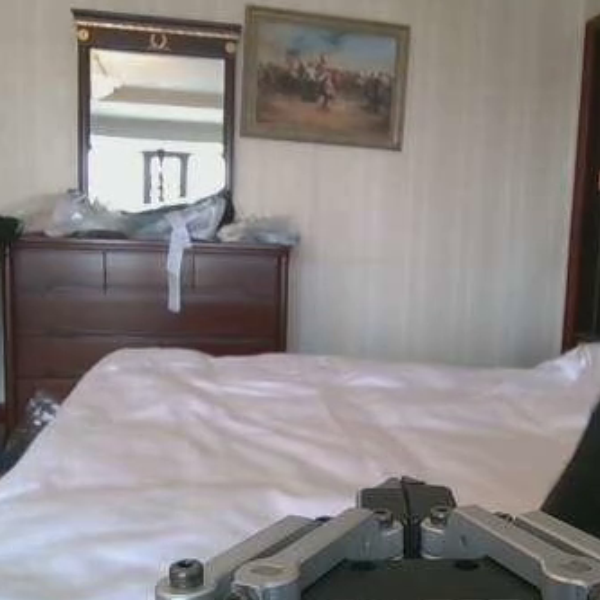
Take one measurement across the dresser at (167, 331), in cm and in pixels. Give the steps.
True size ≈ 114.2 cm
Edges: (6, 331), (285, 331)
Apparent size = 285 − 6 = 279 px
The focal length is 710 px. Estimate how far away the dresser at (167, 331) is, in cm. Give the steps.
Depth = focal length × true size / apparent size = 710 × 114.2 / 279 = 290.6 cm
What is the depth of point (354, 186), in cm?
355.5
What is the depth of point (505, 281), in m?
3.78
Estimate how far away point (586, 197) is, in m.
3.70
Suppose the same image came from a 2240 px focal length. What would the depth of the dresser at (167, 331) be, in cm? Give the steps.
Depth = focal length × true size / apparent size = 2240 × 114.2 / 279 = 916.9 cm
